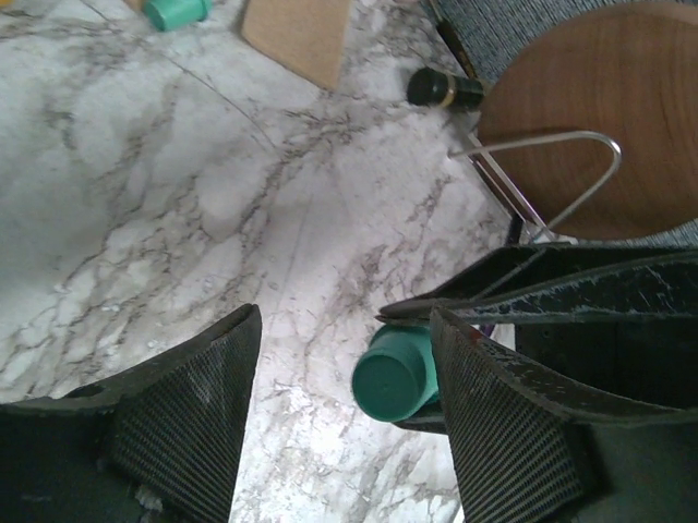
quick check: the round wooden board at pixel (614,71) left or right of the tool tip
right
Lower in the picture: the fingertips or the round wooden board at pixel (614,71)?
The fingertips
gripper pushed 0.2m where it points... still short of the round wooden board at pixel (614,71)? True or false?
True
